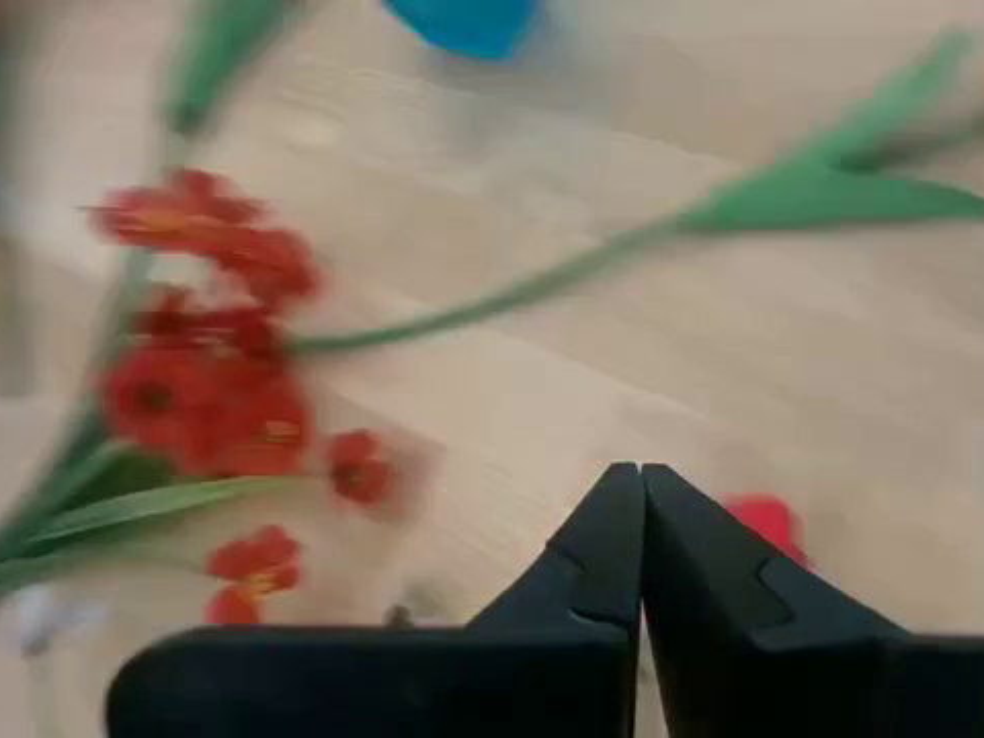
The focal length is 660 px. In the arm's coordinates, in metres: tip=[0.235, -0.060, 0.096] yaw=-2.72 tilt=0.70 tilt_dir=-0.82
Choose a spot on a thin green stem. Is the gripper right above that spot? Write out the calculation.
Thin green stem: pixel (558, 277)
Where the gripper would land: (704, 528)
Gap right in the picture ≈ -0.050 m
Gap up in the picture ≈ 0.093 m
Picture right, in the arm's axes = (cos(yaw), sin(yaw)) = (cos(-2.72), sin(-2.72)) = (-0.912, -0.409)
Picture up, in the arm's axes = (-sin(yaw), cos(yaw)) = (0.409, -0.912)
Move = gap right × picture right + gap up × picture up = -0.050 × (-0.912, -0.409) + 0.093 × (0.409, -0.912) = (0.084, -0.064) m
Goal = tip + move = (0.235, -0.060) + (0.084, -0.064) = (0.319, -0.124) m
Distance to move = √(0.084² + (-0.064)²) = 0.106 m
Lined up (within 0.02 m)? 0.106 ≥ 0.02, so no
